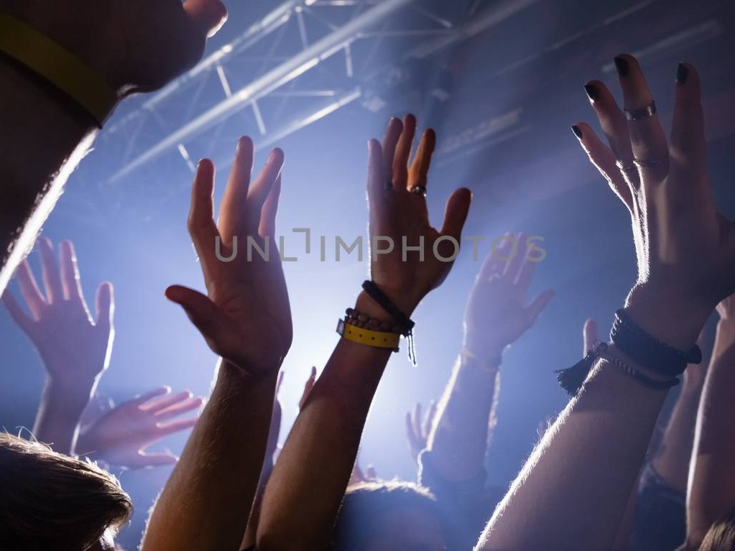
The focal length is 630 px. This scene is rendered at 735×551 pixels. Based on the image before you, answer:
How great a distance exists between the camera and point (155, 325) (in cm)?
818

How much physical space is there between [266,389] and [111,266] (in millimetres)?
7267

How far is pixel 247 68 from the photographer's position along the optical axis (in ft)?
16.7

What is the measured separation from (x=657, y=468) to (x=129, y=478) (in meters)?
3.39

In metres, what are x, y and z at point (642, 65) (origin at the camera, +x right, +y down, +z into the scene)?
(1.88, -1.43, 4.23)

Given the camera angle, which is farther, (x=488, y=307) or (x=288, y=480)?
(x=488, y=307)

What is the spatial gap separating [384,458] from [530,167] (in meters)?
3.58

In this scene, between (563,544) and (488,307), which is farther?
(488,307)

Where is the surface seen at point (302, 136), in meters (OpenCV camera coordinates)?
(-0.60, -1.28, 5.78)

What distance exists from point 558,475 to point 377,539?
111 centimetres

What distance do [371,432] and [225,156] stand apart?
332 cm

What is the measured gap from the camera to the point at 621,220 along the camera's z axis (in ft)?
14.9

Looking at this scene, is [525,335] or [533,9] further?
[525,335]

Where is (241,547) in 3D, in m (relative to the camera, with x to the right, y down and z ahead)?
(-0.22, 0.49, 1.17)

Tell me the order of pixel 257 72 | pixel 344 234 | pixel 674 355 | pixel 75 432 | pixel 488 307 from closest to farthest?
pixel 674 355 < pixel 75 432 < pixel 488 307 < pixel 257 72 < pixel 344 234

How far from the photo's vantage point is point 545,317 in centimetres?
498

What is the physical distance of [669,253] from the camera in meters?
1.00

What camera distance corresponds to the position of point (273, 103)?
537 centimetres

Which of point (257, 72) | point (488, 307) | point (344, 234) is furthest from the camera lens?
point (344, 234)

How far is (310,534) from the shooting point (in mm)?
1056

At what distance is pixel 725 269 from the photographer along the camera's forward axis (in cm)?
96

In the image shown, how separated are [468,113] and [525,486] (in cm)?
435

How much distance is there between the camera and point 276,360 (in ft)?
3.49
